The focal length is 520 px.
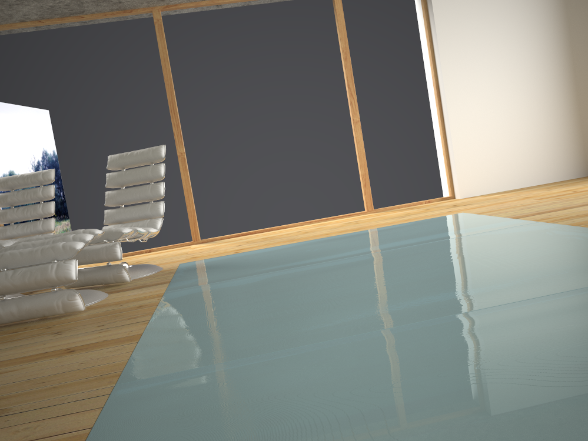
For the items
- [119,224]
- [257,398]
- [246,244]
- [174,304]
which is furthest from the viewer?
[246,244]

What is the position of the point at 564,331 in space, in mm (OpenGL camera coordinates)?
(776, -319, -1506)

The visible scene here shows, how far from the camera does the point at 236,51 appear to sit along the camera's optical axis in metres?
5.36

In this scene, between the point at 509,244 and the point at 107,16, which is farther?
the point at 107,16

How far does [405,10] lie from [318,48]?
1048mm

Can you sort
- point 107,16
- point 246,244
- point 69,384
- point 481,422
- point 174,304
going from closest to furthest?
1. point 481,422
2. point 69,384
3. point 174,304
4. point 246,244
5. point 107,16

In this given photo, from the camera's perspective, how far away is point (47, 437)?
4.51 ft

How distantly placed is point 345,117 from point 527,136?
2017mm

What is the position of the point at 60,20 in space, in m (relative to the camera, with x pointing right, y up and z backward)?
(-2.30, 1.97, -5.09)

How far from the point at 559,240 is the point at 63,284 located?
105 inches

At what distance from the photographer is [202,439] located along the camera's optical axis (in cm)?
123

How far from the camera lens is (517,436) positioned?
103 cm

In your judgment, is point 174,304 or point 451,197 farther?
point 451,197

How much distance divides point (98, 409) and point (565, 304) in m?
1.50

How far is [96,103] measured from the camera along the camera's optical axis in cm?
521

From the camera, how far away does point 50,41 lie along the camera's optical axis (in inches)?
201

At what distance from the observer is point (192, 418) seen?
1347 millimetres

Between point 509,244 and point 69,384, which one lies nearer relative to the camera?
point 69,384

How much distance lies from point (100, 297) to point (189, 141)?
99.2 inches

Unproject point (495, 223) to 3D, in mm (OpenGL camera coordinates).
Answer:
(1406, -18, -3634)

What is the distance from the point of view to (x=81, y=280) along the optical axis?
3.65 metres

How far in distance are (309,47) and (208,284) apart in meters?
3.28

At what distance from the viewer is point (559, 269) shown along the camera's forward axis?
7.16ft
